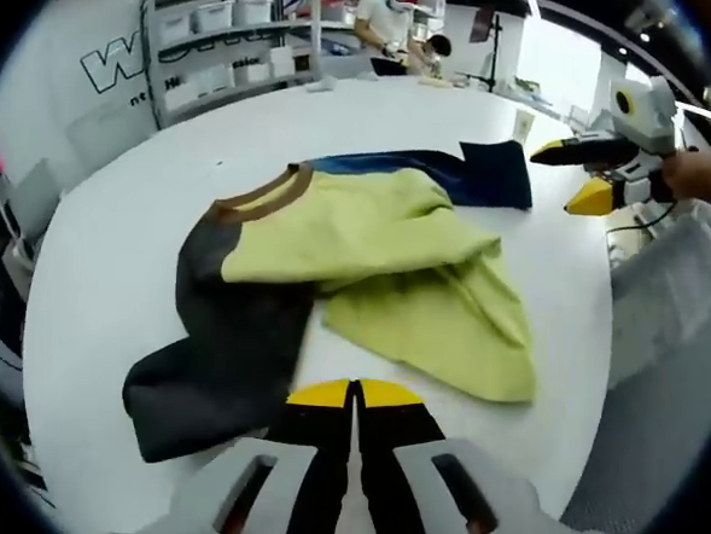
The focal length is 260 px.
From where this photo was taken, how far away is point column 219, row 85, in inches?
61.1 inches, roughly.
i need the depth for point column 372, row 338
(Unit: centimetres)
Approximately 16.7 centimetres.
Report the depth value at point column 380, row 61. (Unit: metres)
About 1.271 metres from the camera.
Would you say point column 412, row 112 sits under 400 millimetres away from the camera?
No
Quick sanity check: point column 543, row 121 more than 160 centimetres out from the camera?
No
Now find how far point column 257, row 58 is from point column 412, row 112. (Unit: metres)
That's roughly 2.584 metres.
